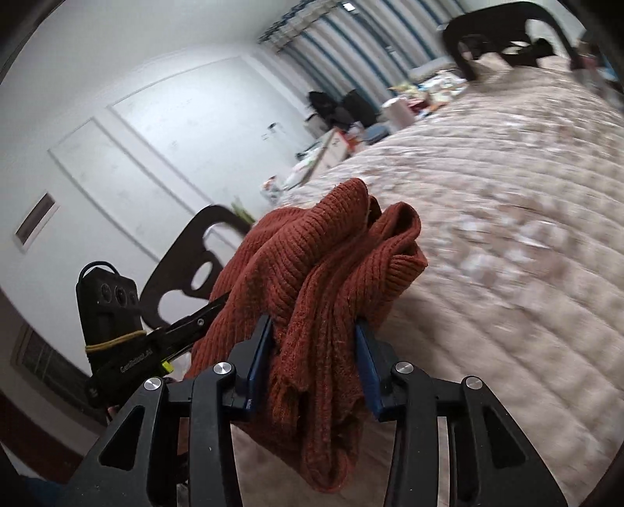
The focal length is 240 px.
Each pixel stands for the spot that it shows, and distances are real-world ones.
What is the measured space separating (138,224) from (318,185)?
134.0 cm

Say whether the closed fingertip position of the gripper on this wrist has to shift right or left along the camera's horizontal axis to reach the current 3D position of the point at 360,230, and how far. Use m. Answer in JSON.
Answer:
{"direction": "right", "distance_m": 0.027}

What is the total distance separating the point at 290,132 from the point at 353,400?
10.172 feet

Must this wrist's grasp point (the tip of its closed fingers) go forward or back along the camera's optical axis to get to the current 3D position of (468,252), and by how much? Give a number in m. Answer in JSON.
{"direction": "forward", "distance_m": 0.053}

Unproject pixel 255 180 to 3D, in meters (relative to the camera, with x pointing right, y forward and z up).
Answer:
(-0.504, 2.101, 0.754)

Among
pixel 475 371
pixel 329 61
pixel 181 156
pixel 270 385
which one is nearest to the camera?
pixel 270 385

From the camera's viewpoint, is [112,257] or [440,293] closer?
[440,293]

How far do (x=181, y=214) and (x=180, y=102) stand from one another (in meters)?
1.21

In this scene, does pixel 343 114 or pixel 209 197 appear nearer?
pixel 209 197

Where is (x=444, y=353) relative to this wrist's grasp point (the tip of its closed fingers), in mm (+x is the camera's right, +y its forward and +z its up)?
(97, 17, -31)

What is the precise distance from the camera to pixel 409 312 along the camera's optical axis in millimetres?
193

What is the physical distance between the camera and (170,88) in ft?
5.18

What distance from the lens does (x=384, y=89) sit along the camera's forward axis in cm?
307.6

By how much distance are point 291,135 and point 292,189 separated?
1.22 metres

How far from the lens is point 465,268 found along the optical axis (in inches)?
6.88

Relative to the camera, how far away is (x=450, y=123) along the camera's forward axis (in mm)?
328

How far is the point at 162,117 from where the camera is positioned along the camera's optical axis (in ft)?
4.93

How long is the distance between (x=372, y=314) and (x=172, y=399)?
9.6 centimetres

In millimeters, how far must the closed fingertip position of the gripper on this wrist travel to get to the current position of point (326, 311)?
27

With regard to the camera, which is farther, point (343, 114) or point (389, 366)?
point (343, 114)

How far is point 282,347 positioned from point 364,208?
8.5cm

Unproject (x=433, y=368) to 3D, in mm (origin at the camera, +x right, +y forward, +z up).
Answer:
(89, 146, -78)

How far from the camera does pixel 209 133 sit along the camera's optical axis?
6.035 feet

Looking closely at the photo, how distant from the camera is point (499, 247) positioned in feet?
0.52

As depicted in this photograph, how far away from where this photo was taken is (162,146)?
1480 mm

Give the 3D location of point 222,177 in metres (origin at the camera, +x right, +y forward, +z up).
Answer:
(-0.742, 1.846, 0.713)

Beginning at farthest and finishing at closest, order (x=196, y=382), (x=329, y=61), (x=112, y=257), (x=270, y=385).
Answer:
(x=329, y=61) > (x=112, y=257) > (x=270, y=385) > (x=196, y=382)
